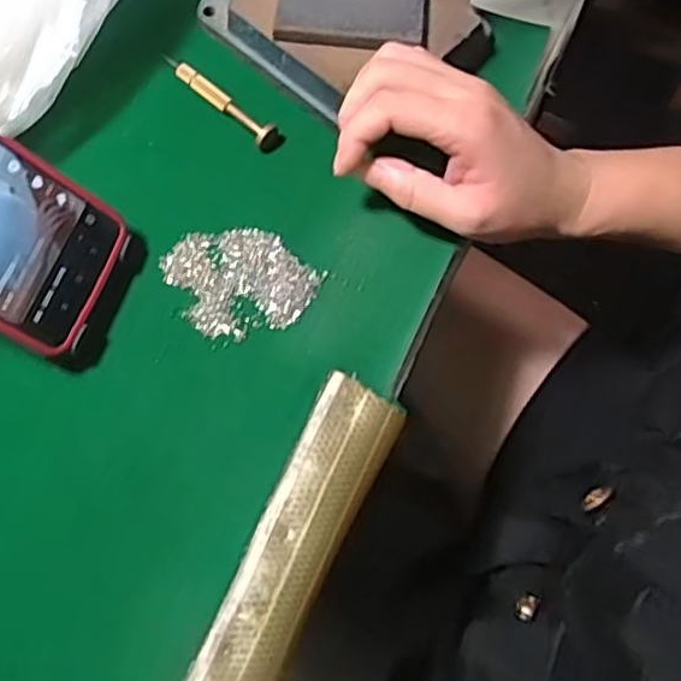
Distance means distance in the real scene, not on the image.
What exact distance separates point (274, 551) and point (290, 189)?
0.182 m

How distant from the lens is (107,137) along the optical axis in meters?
0.393

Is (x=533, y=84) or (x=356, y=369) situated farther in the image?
(x=533, y=84)

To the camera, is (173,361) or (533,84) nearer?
(173,361)

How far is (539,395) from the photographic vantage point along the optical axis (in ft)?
1.904

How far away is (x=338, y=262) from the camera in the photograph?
1.260 feet

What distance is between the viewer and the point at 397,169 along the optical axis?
35.7 centimetres

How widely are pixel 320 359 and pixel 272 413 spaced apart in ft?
0.117

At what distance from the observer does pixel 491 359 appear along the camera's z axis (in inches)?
22.55

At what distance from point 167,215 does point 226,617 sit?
0.196 m

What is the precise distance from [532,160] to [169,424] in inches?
8.40

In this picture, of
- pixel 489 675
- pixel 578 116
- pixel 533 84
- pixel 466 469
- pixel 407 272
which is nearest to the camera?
pixel 489 675

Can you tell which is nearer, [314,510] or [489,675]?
[489,675]

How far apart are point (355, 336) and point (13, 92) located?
0.731 feet

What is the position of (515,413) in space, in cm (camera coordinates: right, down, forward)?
(12.0, 4.7, 57.6)

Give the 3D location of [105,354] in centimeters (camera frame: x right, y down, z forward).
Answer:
(-11.9, 0.7, 35.8)

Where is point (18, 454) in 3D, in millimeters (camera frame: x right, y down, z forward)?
(-156, 55, 344)

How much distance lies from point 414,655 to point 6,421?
0.355 meters

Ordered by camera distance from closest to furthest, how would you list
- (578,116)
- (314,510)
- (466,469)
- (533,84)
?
(314,510) < (533,84) < (466,469) < (578,116)

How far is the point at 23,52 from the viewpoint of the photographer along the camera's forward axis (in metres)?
0.357

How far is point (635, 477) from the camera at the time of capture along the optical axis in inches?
11.73

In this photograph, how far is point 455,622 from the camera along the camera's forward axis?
1.727ft

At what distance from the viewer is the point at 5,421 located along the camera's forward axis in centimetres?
34.6
